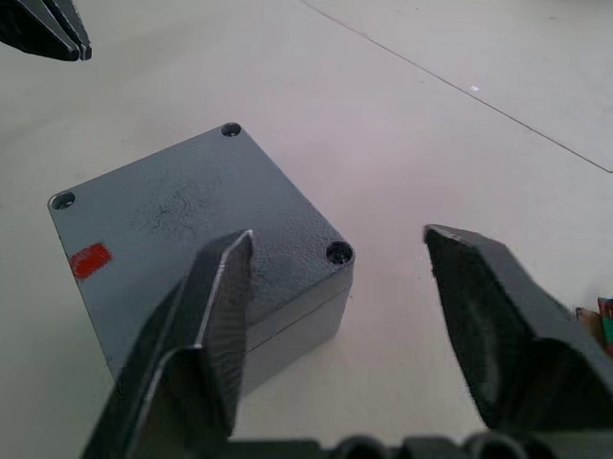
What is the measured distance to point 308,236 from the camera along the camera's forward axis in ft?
0.38

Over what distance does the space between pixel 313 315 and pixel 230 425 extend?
56 millimetres

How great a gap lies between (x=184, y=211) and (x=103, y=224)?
0.087ft

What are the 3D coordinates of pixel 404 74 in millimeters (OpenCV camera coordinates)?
(75, -118, 280)

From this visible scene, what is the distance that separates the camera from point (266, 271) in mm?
109

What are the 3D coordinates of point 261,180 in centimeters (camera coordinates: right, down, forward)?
(-1.6, -1.7, 13.3)

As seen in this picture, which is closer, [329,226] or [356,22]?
[329,226]

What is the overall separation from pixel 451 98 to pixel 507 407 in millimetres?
239

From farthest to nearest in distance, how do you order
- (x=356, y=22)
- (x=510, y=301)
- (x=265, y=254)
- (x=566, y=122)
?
1. (x=356, y=22)
2. (x=566, y=122)
3. (x=265, y=254)
4. (x=510, y=301)

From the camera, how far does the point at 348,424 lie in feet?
0.44

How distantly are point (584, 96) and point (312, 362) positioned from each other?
27.0 centimetres

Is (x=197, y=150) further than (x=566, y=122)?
No

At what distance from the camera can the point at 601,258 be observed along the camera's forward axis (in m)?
0.18

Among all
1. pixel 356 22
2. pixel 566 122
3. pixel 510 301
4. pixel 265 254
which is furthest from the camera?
pixel 356 22

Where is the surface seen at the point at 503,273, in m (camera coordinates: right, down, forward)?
(0.036, 0.008, 0.068)

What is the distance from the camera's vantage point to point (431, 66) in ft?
0.94

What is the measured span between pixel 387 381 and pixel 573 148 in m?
0.19

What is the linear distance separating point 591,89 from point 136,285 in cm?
32.3

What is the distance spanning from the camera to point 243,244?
106mm

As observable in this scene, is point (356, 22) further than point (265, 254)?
Yes

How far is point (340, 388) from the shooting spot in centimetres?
14.1

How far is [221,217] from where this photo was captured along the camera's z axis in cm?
12.3

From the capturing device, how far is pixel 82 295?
0.11 metres
